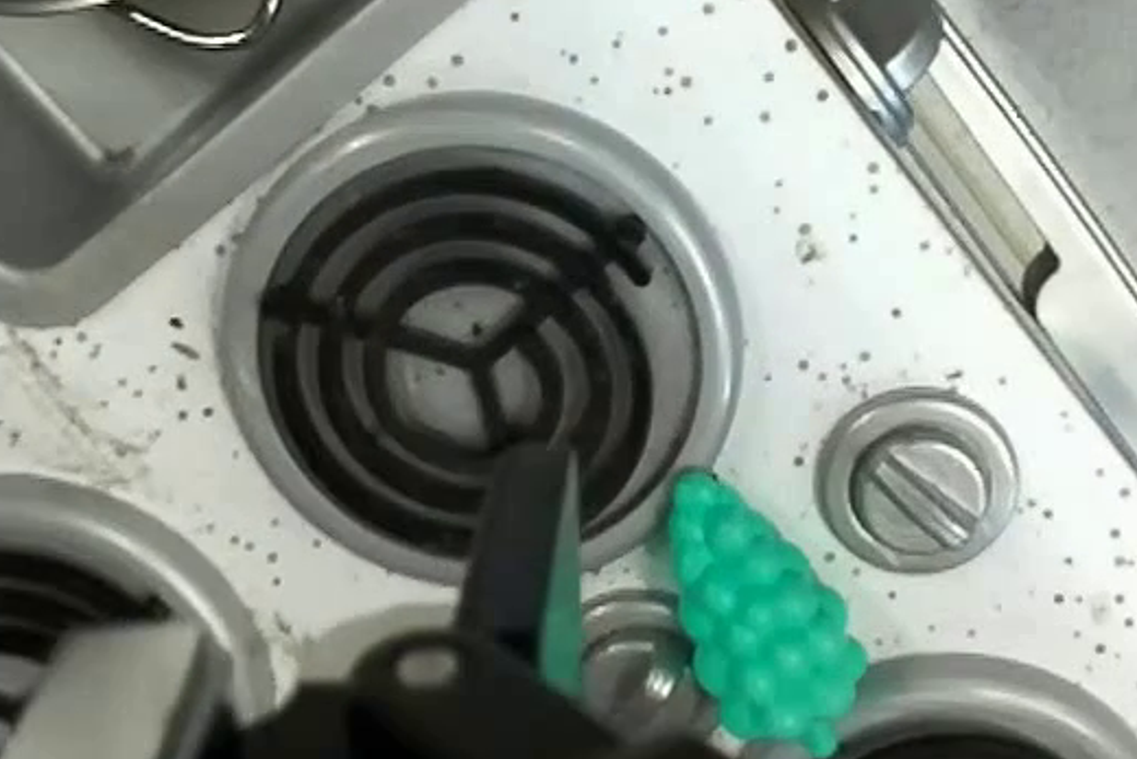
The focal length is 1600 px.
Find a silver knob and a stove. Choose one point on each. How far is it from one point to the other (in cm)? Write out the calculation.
Silver knob: pixel (919, 471), depth ≈ 41.6 cm
Stove: pixel (482, 302), depth ≈ 40.3 cm
Difference across the image ≈ 12.0 cm
Depth difference = 41.6 - 40.3 = 1.3 cm
Total distance = √(difference across the image² + depth difference²) = √(12.0² + 1.3²) = 12.1 cm
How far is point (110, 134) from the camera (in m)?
0.430
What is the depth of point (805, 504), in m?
0.427
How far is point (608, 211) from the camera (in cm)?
39.3
